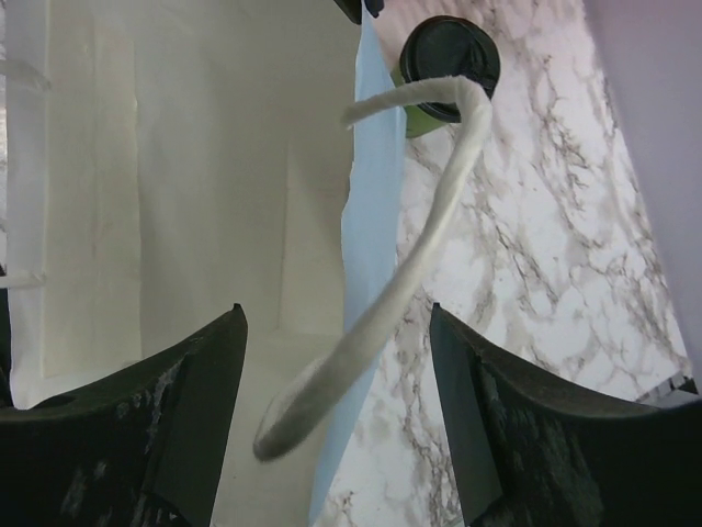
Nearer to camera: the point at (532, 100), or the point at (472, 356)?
The point at (472, 356).
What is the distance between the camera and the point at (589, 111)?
~55.5cm.
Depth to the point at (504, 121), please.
~51.2cm.
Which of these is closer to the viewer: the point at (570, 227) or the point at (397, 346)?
The point at (397, 346).
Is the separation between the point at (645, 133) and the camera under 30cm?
No.
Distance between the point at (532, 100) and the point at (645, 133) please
~16.3cm.
